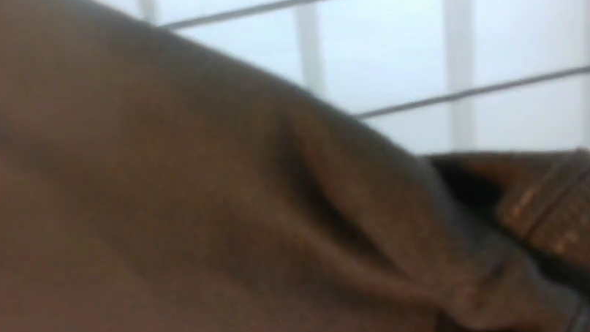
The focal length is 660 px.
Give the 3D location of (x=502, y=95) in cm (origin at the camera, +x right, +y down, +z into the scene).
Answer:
(6.2, -2.1, 20.2)

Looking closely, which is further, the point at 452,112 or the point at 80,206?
the point at 452,112

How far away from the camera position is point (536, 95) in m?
0.20

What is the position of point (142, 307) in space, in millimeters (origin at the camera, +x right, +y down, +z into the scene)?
(-33, 31, 144)

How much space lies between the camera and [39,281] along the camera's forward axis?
146 millimetres

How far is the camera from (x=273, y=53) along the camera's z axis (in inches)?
7.47

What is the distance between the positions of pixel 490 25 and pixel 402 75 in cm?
2.8

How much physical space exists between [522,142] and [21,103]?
0.14 m

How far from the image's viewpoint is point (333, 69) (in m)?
0.19

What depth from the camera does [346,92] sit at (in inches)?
7.68

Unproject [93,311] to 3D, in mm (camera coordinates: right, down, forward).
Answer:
(-45, 32, 145)

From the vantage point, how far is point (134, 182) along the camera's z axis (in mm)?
143

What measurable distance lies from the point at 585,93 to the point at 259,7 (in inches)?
4.06

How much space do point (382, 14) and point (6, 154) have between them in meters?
0.11

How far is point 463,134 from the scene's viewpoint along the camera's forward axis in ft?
0.67

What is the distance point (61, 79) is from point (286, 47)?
6.8cm

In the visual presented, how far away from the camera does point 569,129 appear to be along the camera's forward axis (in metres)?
0.21

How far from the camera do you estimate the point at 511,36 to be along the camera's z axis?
7.73 inches

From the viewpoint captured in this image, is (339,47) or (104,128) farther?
(339,47)

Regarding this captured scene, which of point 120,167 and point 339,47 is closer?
point 120,167

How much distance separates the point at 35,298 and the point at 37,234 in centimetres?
1.5
